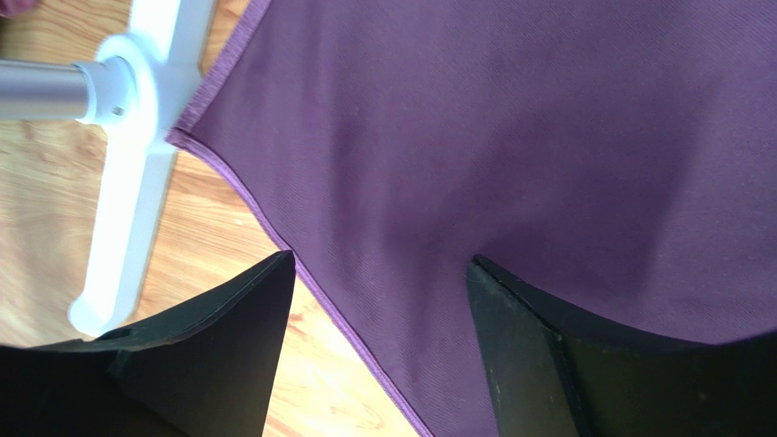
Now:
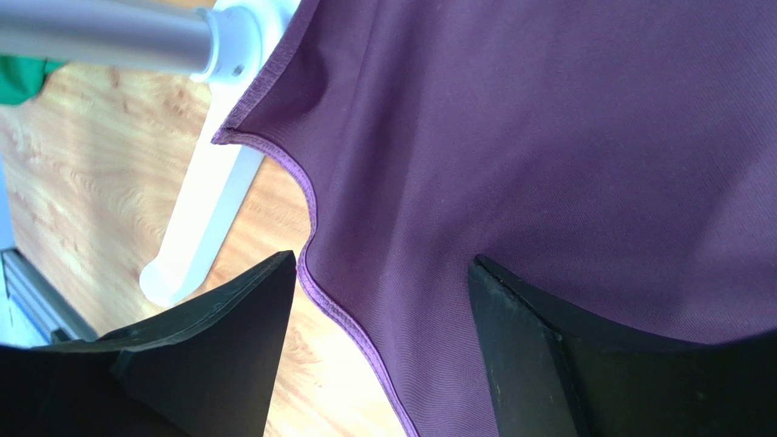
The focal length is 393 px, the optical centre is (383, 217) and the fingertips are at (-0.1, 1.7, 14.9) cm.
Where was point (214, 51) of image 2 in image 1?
[92, 98]
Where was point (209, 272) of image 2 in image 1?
[139, 298]
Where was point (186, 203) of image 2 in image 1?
[102, 234]
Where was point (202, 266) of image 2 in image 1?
[130, 292]
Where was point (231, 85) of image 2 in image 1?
[118, 124]
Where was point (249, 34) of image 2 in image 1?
[124, 79]
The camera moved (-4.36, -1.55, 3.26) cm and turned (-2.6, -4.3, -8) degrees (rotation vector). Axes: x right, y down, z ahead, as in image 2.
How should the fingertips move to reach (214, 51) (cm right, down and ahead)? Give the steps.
In image 1: (92, 98)
Lens distortion: small
With the camera's turn undone = (92, 98) rotated by (2.6, 4.3, 8) degrees = (150, 48)
Parallax in x = 150 - 214 = -64 px
Pixels from centre = 150 - 383 = -233 px
Depth = (focal length * move right - pixels from centre * move ahead) / parallax = (393 * (-4.36) - (-233) * 3.26) / (-64) = (-1713.48 - (-759.58)) / (-64) = -953.9 / (-64) = 14.9 cm
Right of the camera = (x - centre x) * depth / focal length = (214 - 383) * 14.9 / 393 = -6.4 cm
Down from the camera = (y - centre y) * depth / focal length = (51 - 217) * 14.9 / 393 = -6.3 cm
From the fingertips = (right, down, depth) - fingertips = (-6.4, -6.3, 14.9) - (-0.1, 1.7, 14.9) = (-6.3, -8.0, 0.0) cm
Is that point where the fingertips would close? no
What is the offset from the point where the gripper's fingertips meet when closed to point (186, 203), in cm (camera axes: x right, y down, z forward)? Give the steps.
In image 1: (102, 234)
Lens distortion: small
With the camera's turn undone = (102, 234) rotated by (2.6, 4.3, 8) degrees = (146, 180)
Parallax in x = 146 - 186 = -40 px
Pixels from centre = 146 - 383 = -237 px
Depth = (focal length * move right - pixels from centre * move ahead) / parallax = (393 * (-4.36) - (-237) * 3.26) / (-40) = (-1713.48 - (-772.62)) / (-40) = -940.86 / (-40) = 23.5 cm
Right of the camera ~ -12.0 cm
Down from the camera ~ -0.9 cm
From the fingertips = (right, down, depth) - fingertips = (-12.0, -0.9, 23.5) - (-0.1, 1.7, 14.9) = (-11.9, -2.6, 8.6) cm
Is that point where the fingertips would close? no
